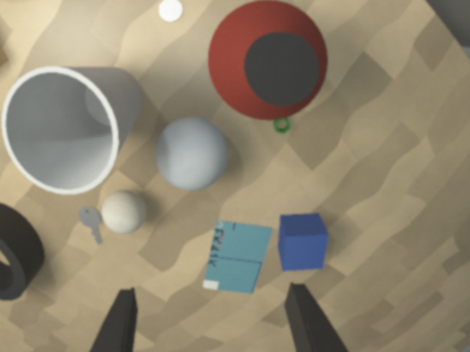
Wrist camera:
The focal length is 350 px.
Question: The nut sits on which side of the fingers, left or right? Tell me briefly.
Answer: Right for the nut.

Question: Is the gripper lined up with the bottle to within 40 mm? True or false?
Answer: false

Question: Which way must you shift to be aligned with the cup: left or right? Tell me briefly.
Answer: Left, as far as I can tell.

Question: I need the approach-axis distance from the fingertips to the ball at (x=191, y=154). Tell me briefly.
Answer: Something like 120 mm.

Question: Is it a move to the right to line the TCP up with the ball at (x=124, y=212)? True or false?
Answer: false

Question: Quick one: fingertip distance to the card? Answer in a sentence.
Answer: The fingertips are 201 mm from the card.

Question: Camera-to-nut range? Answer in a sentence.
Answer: I'd estimate 277 mm.

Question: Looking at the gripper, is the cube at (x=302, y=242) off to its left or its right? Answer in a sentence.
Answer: It's right for the cube at (x=302, y=242).

